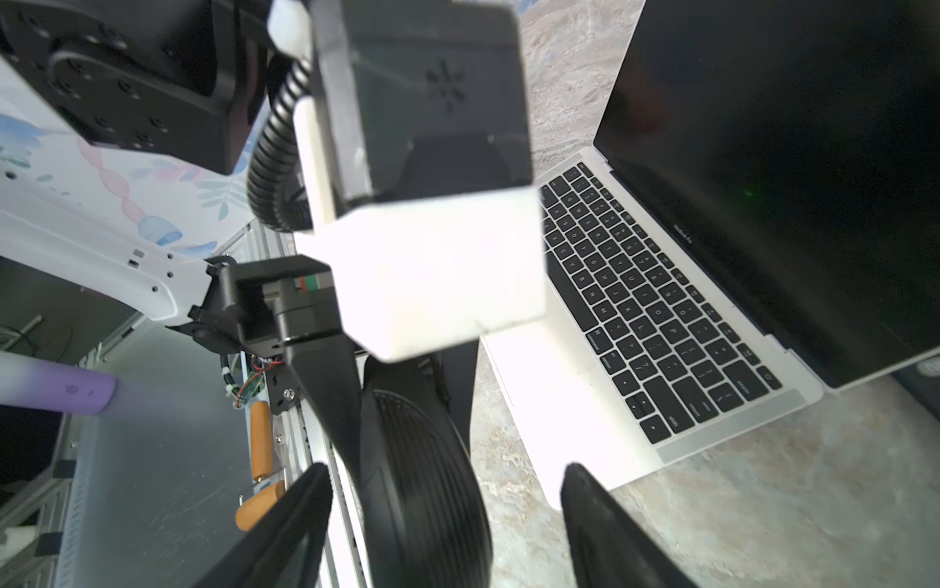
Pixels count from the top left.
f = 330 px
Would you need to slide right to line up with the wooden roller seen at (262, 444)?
no
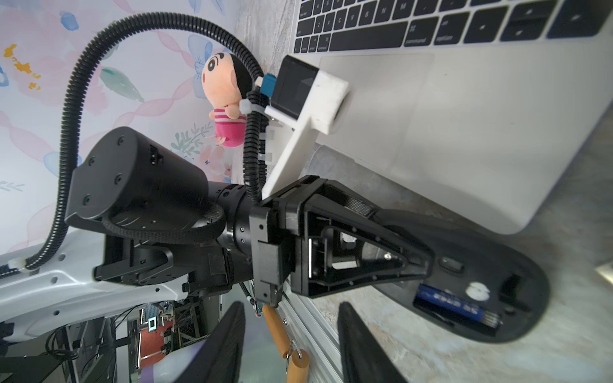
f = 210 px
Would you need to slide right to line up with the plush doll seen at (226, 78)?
no
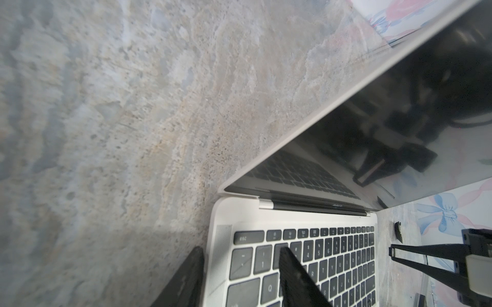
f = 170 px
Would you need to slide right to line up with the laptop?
yes
